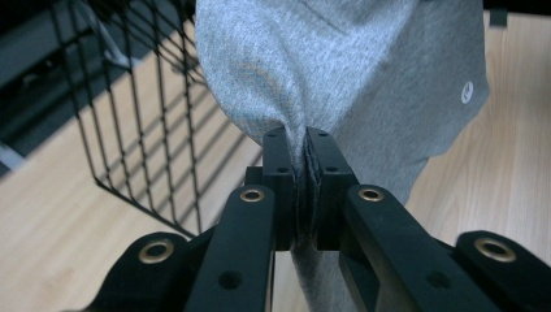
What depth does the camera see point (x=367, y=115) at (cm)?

15.5 cm or so.

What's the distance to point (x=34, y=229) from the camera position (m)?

The depth is 0.301 m.

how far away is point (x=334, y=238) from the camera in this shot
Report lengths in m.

That's 0.087 m.

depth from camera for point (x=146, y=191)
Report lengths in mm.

Somewhere near 311 mm.

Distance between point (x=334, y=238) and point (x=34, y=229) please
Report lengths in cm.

My estimate is 35.4 cm.

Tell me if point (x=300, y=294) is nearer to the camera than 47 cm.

yes

